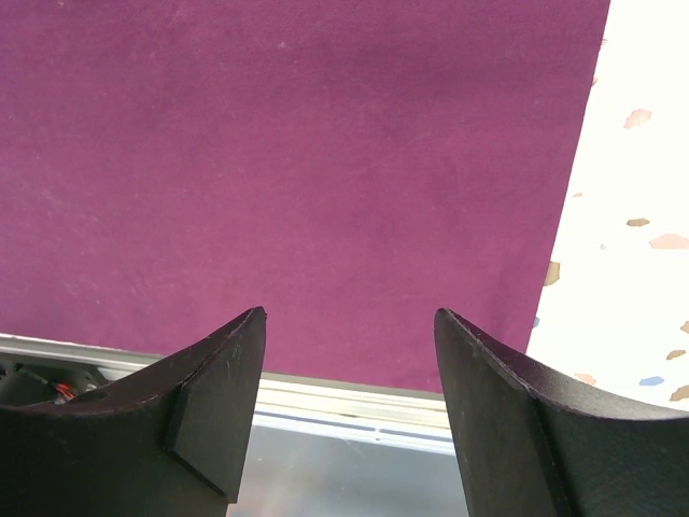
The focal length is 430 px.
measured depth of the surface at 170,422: 7.1 cm
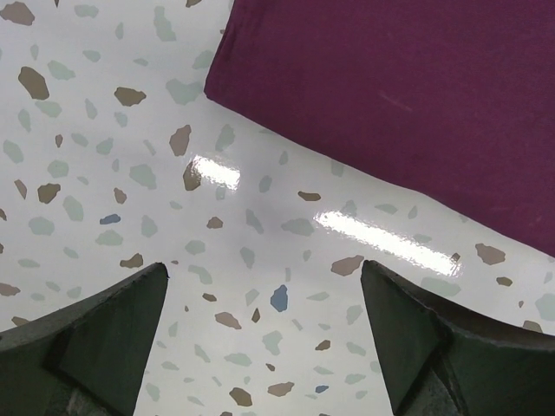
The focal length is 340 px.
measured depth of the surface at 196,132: 20.7 cm
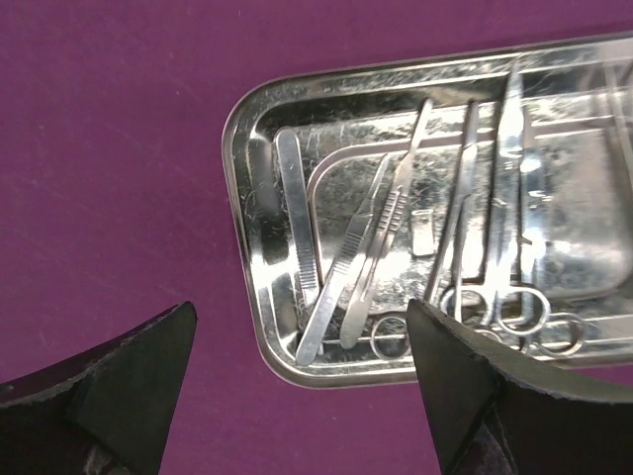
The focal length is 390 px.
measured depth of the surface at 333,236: 20.3 cm
